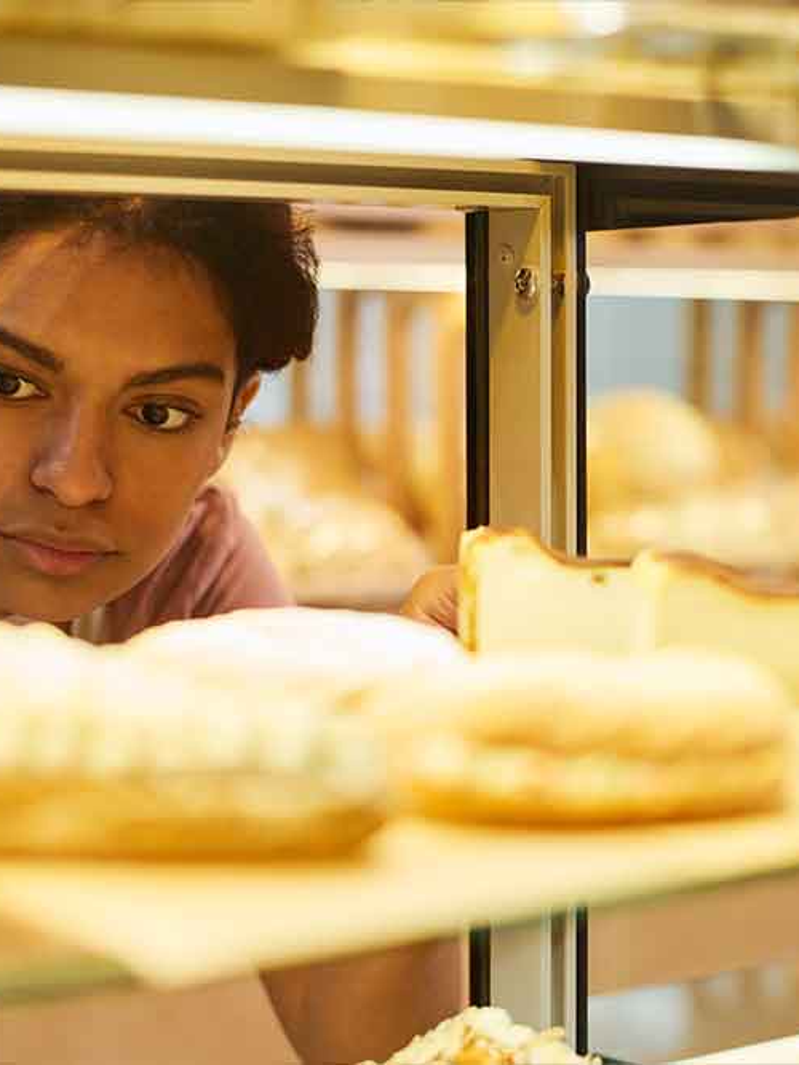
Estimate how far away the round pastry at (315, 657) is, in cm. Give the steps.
Opposite edges: (147, 631), (466, 663)
True span: about 14.5 cm
Apparent span = sqrt((466 - 147)^2 + (663 - 631)^2) = 321 px
Focal length: about 1970 px
Depth = focal length * true span / apparent span = 1970 * 14.5 / 321 = 89.0 cm
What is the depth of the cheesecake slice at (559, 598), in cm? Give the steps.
Opposite edges: (458, 590), (636, 590)
True span: about 9.1 cm
Apparent span = 636 - 458 = 178 px
Depth = focal length * true span / apparent span = 1970 * 9.1 / 178 = 100.7 cm
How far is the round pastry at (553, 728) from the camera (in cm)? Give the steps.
Opposite edges: (366, 710), (792, 702)
True span: about 16.3 cm
Apparent span = sqrt((792 - 366)^2 + (710 - 702)^2) = 426 px
Depth = focal length * true span / apparent span = 1970 * 16.3 / 426 = 75.4 cm
